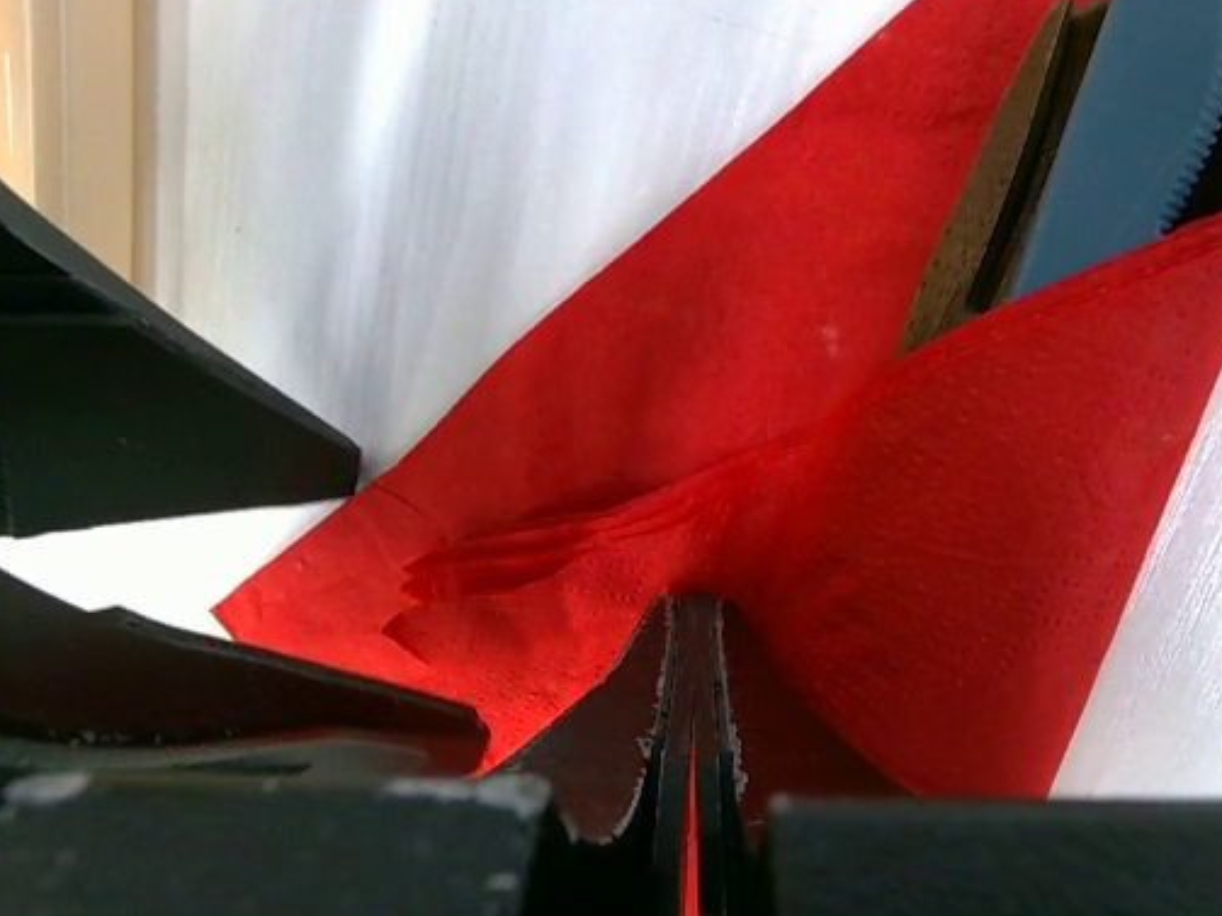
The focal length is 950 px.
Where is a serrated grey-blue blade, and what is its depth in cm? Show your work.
Position in the image: (1150, 103)
Endpoints: (1078, 99), (1208, 146)
Span in pixels = √((1208 − 1078)² + (146 − 99)²) = 138 px
Physical span ≈ 1.5 cm
Depth = focal length × physical span ÷ span in pixels = 950 × 1.5 ÷ 138 = 10.3 cm
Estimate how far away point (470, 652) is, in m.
0.167
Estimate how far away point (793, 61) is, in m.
0.130
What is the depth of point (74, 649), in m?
0.082
